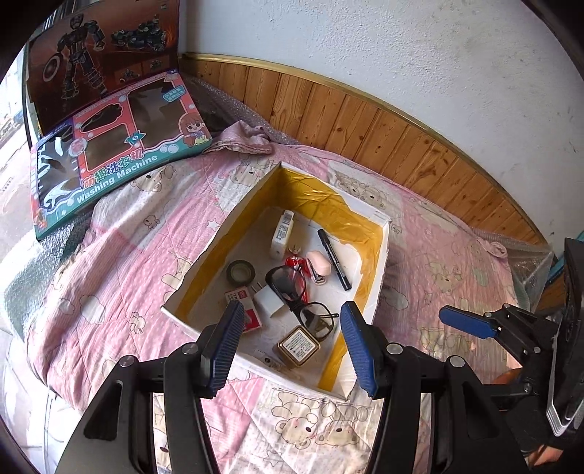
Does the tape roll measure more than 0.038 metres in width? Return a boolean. True
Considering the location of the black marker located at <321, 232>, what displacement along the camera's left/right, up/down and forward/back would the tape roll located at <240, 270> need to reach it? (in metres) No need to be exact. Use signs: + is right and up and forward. +0.15, +0.07, +0.08
